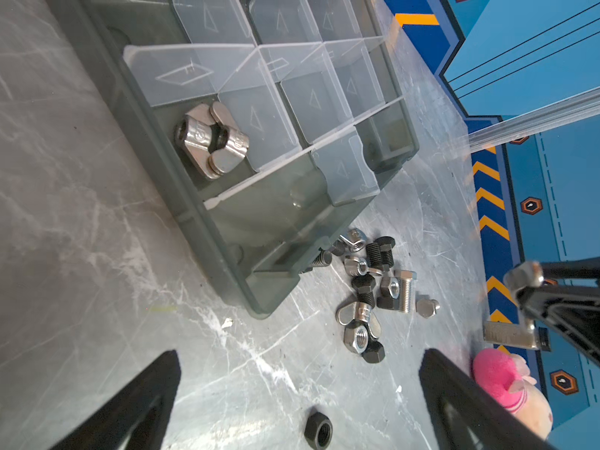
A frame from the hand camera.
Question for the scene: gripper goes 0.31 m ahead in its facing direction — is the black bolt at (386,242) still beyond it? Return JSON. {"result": false}
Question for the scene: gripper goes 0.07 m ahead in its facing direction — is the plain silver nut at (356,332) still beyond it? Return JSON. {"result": true}
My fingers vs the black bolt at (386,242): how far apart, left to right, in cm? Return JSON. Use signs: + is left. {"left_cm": -10.5}
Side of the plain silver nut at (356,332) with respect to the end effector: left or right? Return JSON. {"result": "right"}
